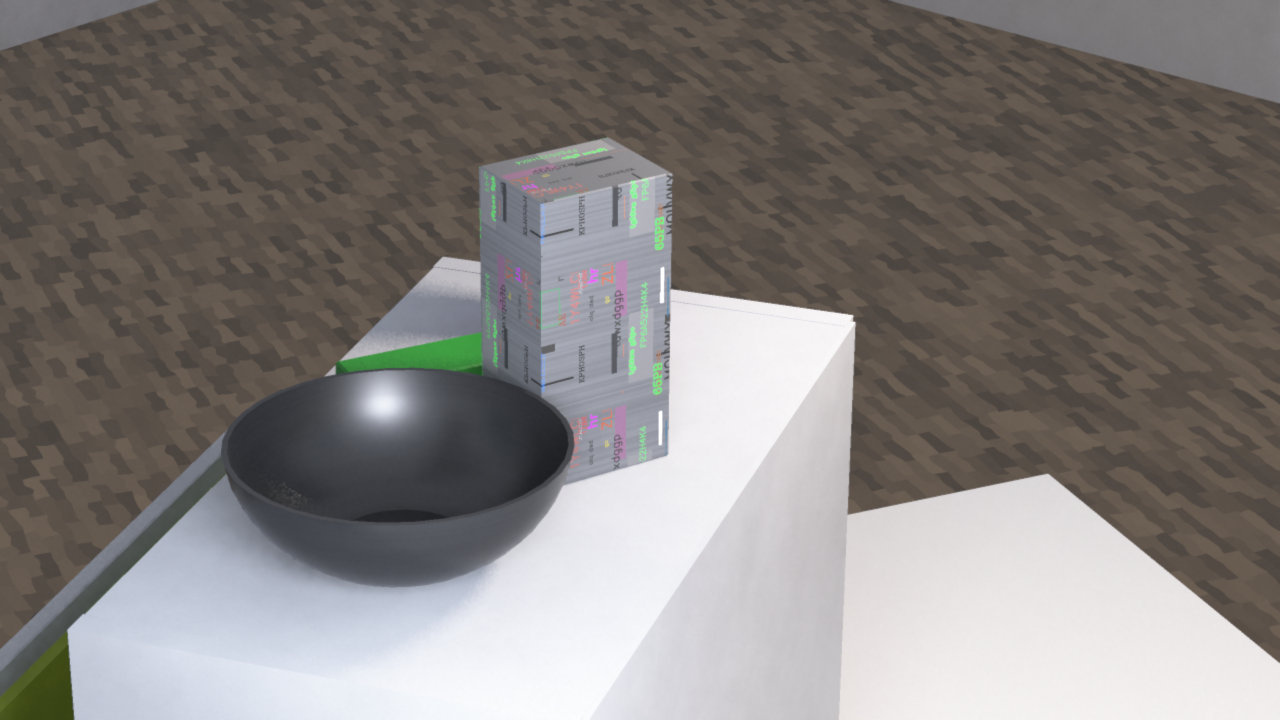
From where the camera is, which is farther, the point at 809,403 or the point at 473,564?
the point at 809,403

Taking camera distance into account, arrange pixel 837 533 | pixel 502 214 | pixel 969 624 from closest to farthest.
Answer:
pixel 502 214 < pixel 837 533 < pixel 969 624

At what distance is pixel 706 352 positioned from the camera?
1831mm

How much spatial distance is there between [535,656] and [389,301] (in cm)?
308.6

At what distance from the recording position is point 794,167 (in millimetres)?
5069

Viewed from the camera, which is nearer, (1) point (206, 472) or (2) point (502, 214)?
(2) point (502, 214)

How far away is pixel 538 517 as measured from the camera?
1558 millimetres

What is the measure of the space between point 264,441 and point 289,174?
3.433 meters

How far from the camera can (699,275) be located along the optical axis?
15.329ft

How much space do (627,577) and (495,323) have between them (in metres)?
0.169

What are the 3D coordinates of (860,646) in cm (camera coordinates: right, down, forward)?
(16.7, 21.7, 238.9)

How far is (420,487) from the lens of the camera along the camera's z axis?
165.4cm

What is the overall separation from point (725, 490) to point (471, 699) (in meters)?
0.249

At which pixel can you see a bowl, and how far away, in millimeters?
(398, 472), 1659 millimeters

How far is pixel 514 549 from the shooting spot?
161.2 cm

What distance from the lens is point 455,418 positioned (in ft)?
5.456

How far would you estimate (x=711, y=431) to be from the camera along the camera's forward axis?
1738mm

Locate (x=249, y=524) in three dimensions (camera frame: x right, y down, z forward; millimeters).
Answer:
(-202, 85, 1634)
